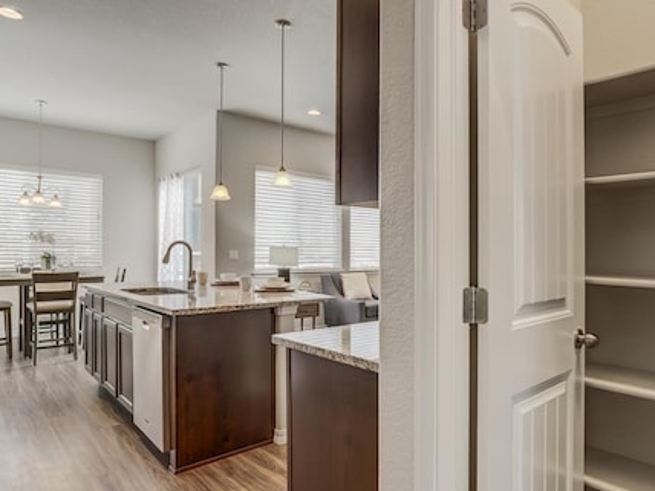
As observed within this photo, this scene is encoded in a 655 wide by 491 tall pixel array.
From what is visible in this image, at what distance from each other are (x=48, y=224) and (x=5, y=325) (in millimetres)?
1518

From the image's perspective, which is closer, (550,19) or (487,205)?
(487,205)

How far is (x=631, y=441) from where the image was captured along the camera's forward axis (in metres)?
1.60

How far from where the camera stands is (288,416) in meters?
1.74

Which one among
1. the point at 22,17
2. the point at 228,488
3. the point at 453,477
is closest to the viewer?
the point at 453,477

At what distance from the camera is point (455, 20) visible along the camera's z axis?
111 cm

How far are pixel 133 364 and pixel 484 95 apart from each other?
2812 mm

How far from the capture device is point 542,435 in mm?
1286

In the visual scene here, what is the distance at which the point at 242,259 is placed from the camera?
6.29 metres

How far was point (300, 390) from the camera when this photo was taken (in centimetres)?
166

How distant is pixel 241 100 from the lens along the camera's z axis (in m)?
5.70

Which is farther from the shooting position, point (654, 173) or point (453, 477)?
point (654, 173)

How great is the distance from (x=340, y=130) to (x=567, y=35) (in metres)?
0.80

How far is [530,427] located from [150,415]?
2.32 metres

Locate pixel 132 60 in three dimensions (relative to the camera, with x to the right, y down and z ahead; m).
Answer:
(-1.76, -1.70, 4.61)

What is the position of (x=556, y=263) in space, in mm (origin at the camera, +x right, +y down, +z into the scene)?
(701, 56, 1342)

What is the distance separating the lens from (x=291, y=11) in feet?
11.8

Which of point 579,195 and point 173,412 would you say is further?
point 173,412

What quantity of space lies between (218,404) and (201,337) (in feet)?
1.39

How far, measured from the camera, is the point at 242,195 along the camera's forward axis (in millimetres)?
6303

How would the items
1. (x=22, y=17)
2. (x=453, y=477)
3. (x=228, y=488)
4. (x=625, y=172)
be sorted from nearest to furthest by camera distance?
(x=453, y=477), (x=625, y=172), (x=228, y=488), (x=22, y=17)

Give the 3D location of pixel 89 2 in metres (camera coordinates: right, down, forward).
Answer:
(-1.66, -1.73, 3.62)

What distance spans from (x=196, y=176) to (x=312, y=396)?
553 centimetres
